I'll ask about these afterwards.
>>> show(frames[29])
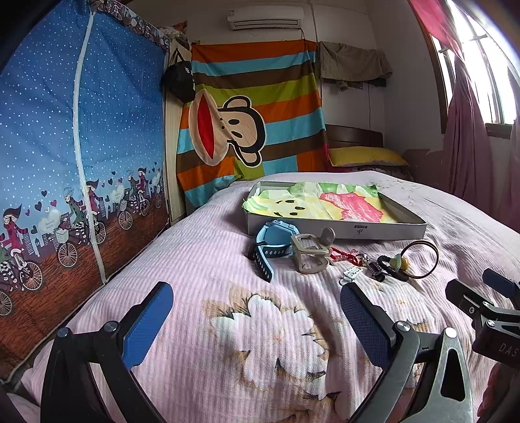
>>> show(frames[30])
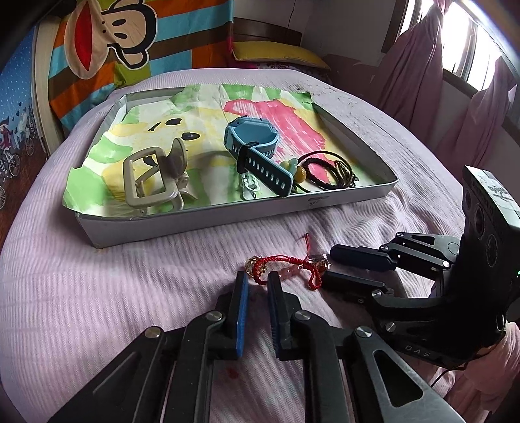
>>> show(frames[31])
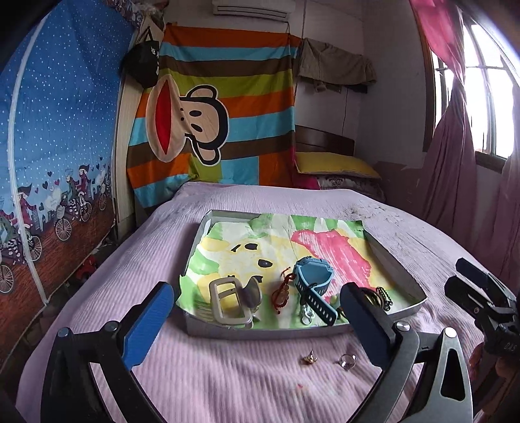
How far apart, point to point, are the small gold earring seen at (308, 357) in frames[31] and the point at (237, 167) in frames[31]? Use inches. Roughly 57.0in.
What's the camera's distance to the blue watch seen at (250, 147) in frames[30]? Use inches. Estimated at 5.8in.
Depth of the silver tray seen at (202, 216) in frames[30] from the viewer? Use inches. Depth: 5.0in.
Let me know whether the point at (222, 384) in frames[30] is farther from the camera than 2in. yes
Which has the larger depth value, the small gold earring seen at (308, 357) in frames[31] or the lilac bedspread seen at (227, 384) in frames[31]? The small gold earring is more distant.
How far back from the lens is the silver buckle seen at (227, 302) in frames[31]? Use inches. I'd say 8.6in.
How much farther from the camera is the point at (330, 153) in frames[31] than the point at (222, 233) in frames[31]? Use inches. 41.5in more distance.
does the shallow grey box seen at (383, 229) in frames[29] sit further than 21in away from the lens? no
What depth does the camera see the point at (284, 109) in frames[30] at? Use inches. I'd estimate 12.0in.
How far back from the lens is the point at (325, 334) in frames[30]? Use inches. It's 2.5in away.
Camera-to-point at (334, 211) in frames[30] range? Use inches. It's 8.0in away.
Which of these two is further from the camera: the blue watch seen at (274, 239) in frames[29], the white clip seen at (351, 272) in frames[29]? The blue watch is deeper.
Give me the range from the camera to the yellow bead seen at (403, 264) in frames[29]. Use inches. Maybe 8.3in.
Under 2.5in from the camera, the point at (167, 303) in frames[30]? no
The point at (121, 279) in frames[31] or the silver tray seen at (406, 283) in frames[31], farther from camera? The silver tray seen at (406, 283) in frames[31] is the more distant one.
